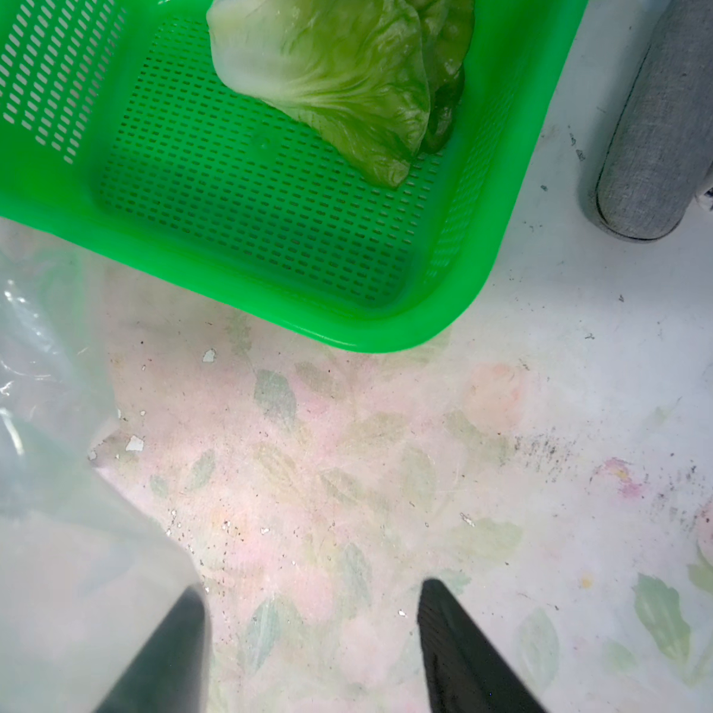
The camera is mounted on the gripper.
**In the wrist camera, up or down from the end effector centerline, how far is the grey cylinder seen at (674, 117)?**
10.8 cm up in the wrist view.

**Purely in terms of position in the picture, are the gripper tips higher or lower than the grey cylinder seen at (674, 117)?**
In the picture, the gripper tips appear lower than the grey cylinder seen at (674, 117).

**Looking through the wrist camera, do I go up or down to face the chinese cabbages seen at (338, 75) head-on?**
Move up in the image.

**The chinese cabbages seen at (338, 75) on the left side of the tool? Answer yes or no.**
No.

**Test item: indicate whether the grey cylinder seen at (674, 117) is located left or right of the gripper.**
Right, I think.

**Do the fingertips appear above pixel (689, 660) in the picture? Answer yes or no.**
Yes.

